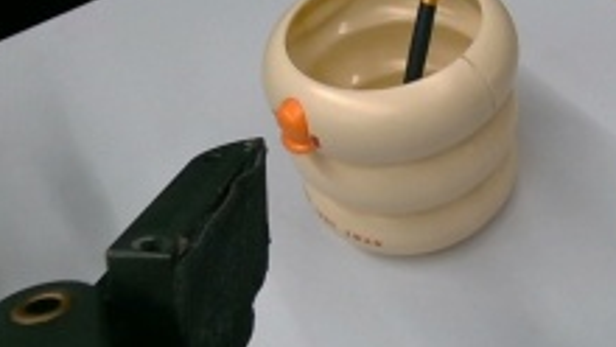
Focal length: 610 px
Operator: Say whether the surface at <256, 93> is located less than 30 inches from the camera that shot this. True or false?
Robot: True
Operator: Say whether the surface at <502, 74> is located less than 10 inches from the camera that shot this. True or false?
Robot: True
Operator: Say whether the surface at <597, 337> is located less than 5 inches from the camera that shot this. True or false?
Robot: False
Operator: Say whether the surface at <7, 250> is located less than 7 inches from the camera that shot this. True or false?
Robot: False
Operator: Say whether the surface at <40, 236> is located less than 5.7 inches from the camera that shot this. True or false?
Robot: False
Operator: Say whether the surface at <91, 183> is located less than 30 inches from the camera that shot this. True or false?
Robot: True
